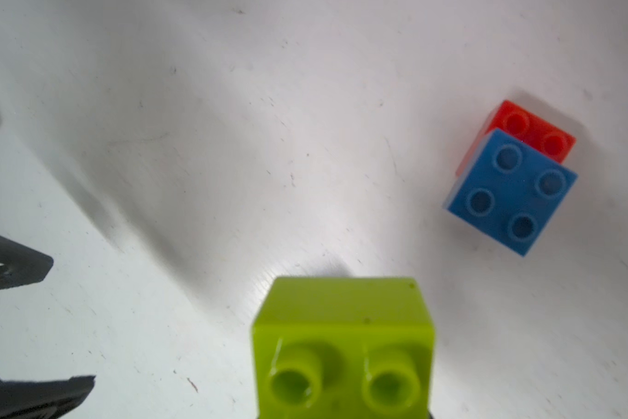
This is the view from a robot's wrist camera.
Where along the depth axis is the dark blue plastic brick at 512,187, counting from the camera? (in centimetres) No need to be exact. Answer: I'd estimate 11 cm.
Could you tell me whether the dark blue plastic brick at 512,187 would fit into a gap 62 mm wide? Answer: Yes.
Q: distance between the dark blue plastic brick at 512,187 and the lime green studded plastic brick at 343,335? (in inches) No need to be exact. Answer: Approximately 3 in.
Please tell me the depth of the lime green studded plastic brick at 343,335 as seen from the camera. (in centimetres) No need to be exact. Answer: Its depth is about 6 cm.
